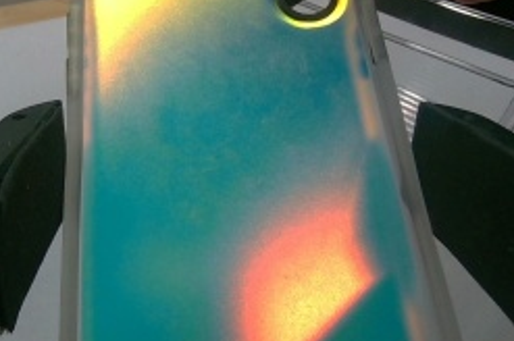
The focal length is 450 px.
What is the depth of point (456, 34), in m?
0.324
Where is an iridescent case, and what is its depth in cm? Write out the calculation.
Position in the image: (248, 250)
Edge pixels: (69, 133), (402, 133)
Size in pixels = 402 − 69 = 333 px
True size ≈ 6.6 cm
Depth = focal length × true size ÷ size in pixels = 450 × 6.6 ÷ 333 = 8.9 cm
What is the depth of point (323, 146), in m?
0.088
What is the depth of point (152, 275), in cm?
8.0
